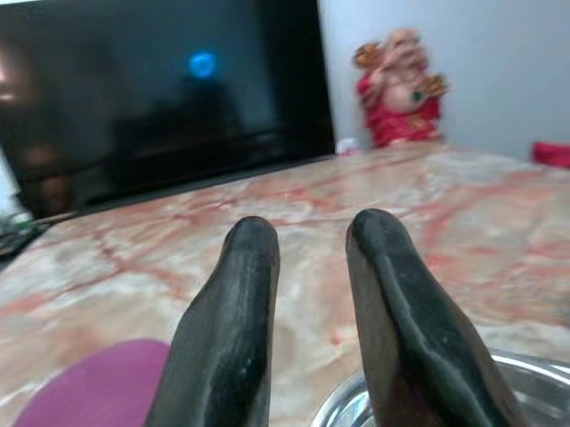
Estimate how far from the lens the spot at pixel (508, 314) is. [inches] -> about 11.4 in
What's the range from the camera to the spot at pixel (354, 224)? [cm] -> about 9.8 cm
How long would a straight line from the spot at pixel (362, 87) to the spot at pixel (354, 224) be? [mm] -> about 1236 mm
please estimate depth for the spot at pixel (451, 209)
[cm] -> about 49.2 cm
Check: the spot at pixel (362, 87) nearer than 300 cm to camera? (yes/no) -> yes
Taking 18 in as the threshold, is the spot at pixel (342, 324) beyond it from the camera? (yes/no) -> no
